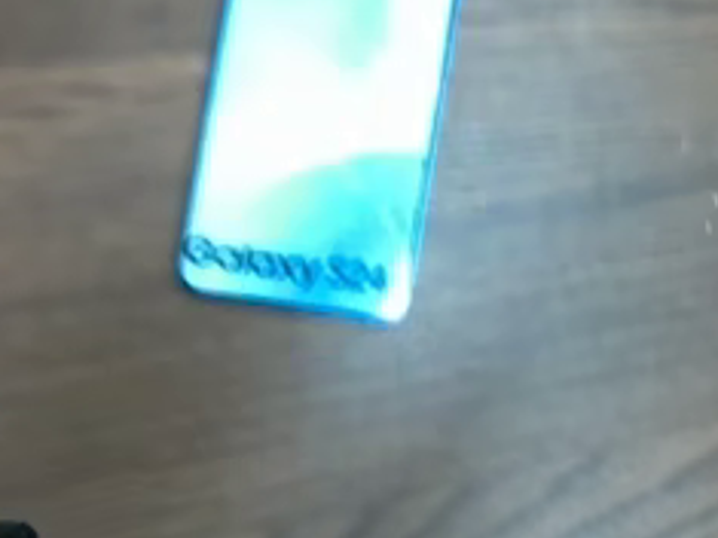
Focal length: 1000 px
Q: distance between point (230, 456) and point (609, 328), in inches? -> Straight line: 5.3in.
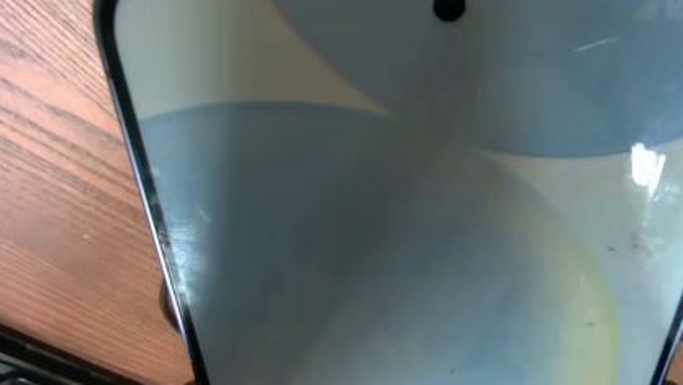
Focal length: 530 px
Q: distance between point (633, 382) and point (246, 379), in inches? -> Straight line: 2.4in.
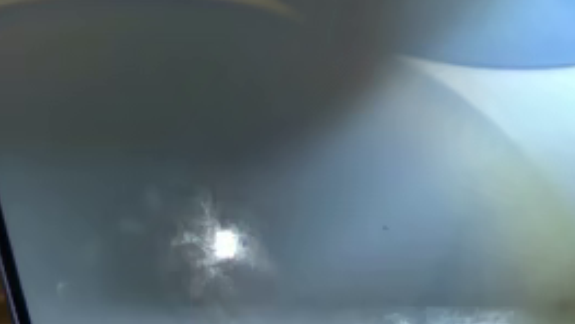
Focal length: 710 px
Q: distance between point (60, 244) and point (374, 296), in inches? -> Straight line: 1.4in.
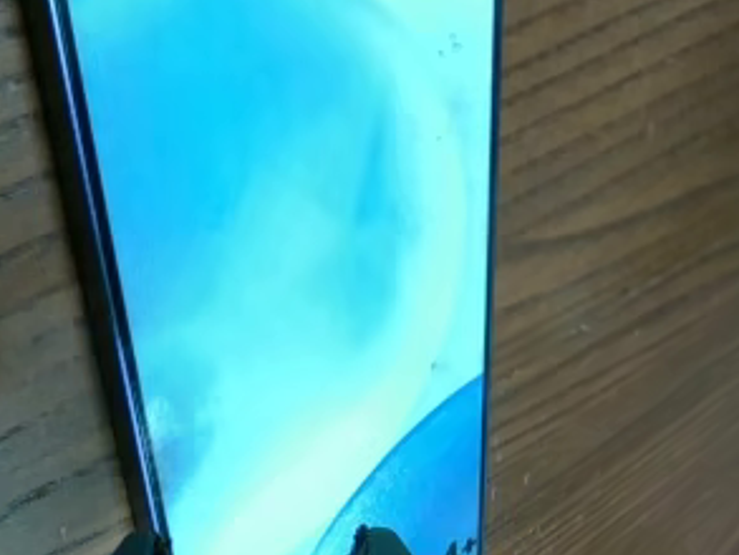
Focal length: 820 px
Q: distance between point (6, 117) and point (604, 6), in inches? -> Straight line: 4.8in.
